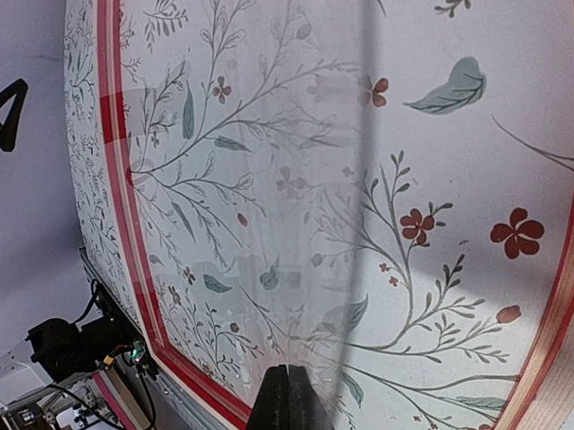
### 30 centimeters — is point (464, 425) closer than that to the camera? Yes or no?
Yes

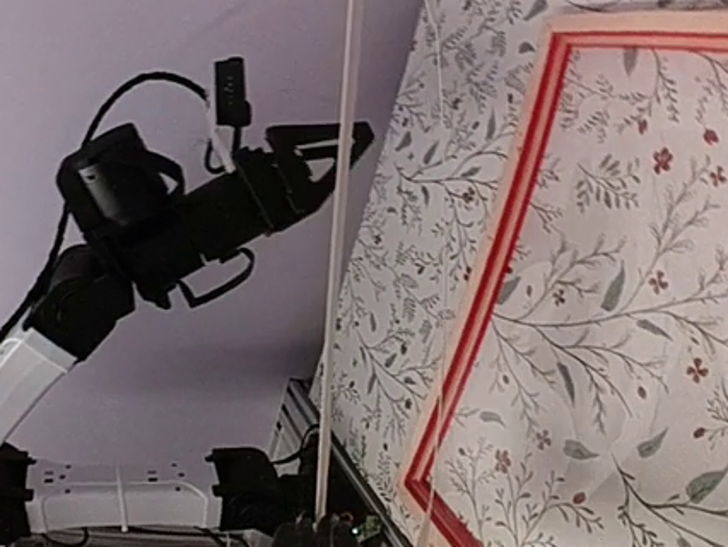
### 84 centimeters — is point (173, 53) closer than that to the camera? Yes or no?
Yes

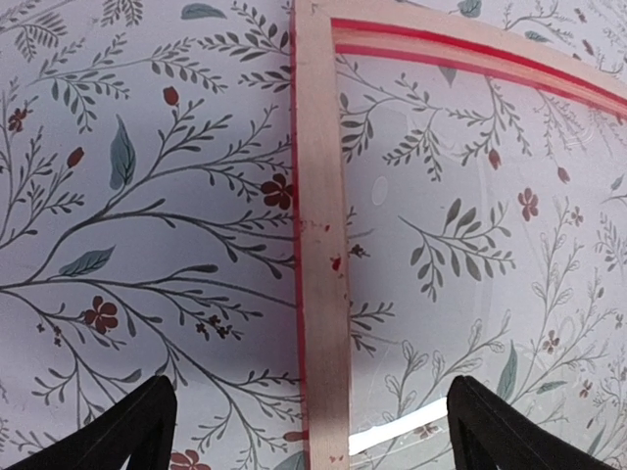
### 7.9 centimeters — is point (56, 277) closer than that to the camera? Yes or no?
No

